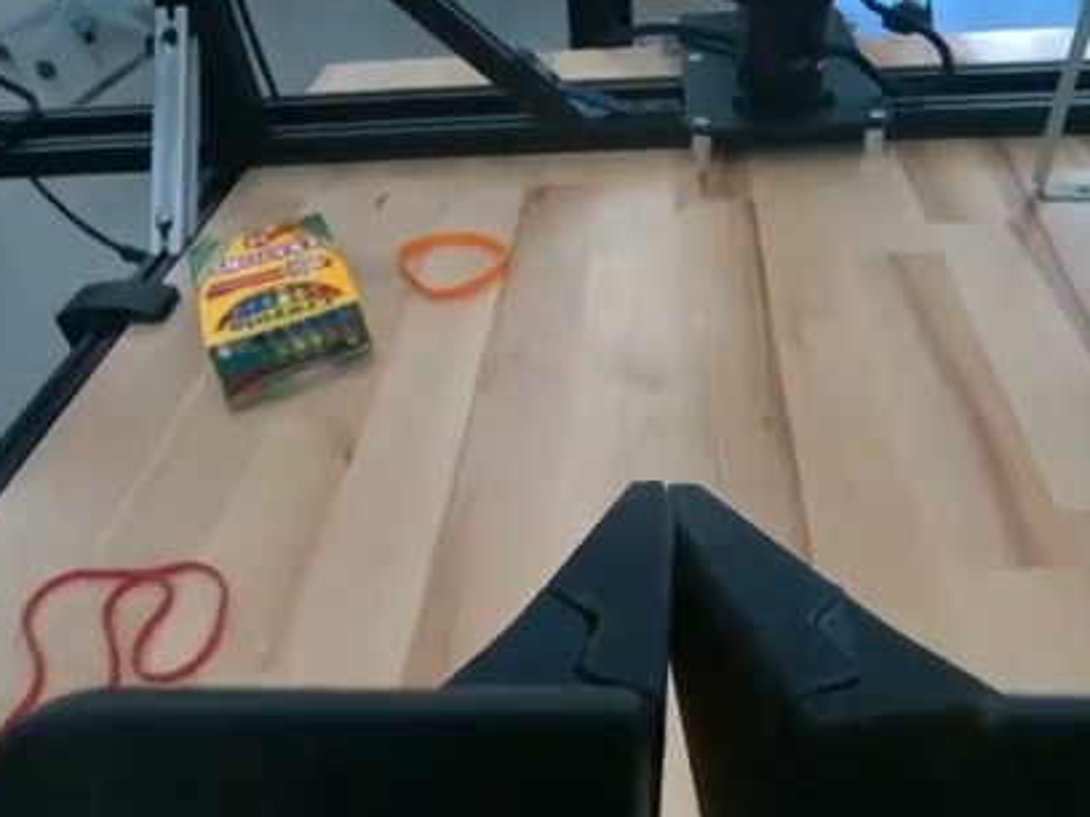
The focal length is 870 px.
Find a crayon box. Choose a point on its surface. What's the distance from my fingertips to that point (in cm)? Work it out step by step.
Where the fingertips would meet: pixel (679, 516), depth ≈ 10.9 cm
Crayon box: pixel (273, 284), depth ≈ 42.6 cm
Ahead = object depth - fingertip depth = 42.6 - 10.9 = 31.7 cm
Right of the fingertips ≈ -16.9 cm
Down from the fingertips ≈ -6.0 cm
Total distance = sqrt(ahead^2 + right^2 + down^2) = sqrt(31.7^2 + (-16.9)^2 + (-6.0)^2) = 36.4 cm
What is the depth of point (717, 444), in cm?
35.7
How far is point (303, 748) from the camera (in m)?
0.034
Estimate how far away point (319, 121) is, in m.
0.600
